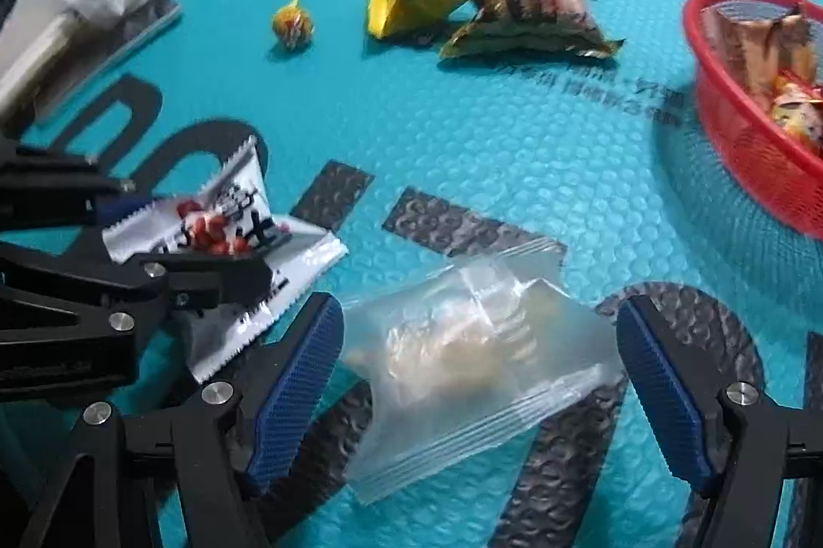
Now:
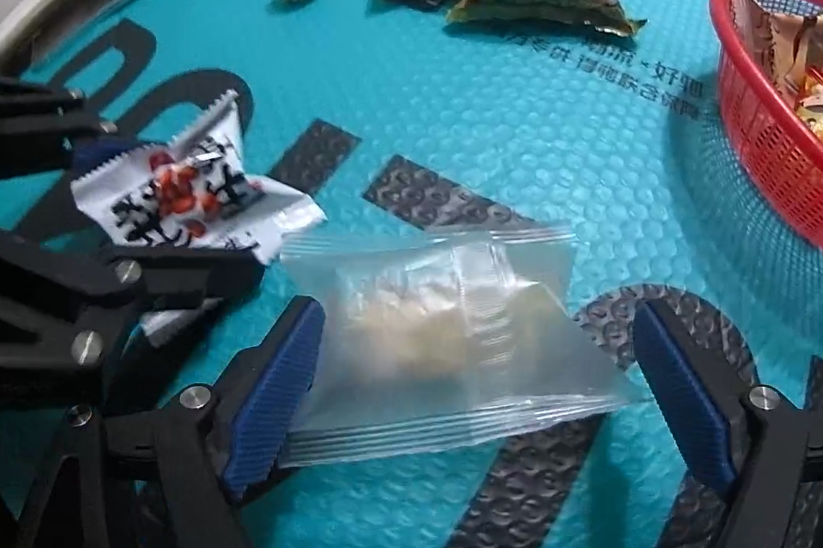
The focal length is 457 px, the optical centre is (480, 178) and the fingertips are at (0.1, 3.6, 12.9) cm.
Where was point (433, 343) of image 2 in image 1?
[461, 351]
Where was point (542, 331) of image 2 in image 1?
[559, 332]
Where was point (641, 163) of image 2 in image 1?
[632, 174]
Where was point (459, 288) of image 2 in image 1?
[475, 299]
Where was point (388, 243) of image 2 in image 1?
[410, 267]
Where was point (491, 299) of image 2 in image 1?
[505, 302]
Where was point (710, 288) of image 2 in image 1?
[705, 280]
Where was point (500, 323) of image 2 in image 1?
[518, 319]
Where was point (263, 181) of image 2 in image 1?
[289, 223]
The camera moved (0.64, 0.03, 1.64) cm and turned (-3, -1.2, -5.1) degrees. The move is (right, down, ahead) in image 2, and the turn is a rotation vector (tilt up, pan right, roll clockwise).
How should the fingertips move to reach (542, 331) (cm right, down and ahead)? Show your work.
Match in image 1: (559, 332)
Lens distortion: too large to triangulate
Depth by eye ≈ 12.9 cm
Right of the camera ≈ 1.8 cm
Down from the camera ≈ 4.5 cm
Offset = (right, down, depth) - fingertips = (1.8, 4.5, 12.9) - (0.1, 3.6, 12.9) = (1.7, 0.9, 0.0) cm
Would the fingertips close on that exact spot? yes
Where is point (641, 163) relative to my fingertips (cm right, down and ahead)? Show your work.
Match in image 1: (632, 174)
Lens distortion: small
Corrected for the turn = (632, 174) rotated by (3, 1.2, 5.1) degrees = (644, 164)
Parallax in x = 644 - 641 = 3 px, too small to triangulate
Depth by eye ≈ 18.0 cm
Right of the camera ≈ 6.6 cm
Down from the camera ≈ -0.6 cm
Offset = (right, down, depth) - fingertips = (6.6, -0.6, 18.0) - (0.1, 3.6, 12.9) = (6.5, -4.2, 5.1) cm
Would the fingertips close on that exact spot? no
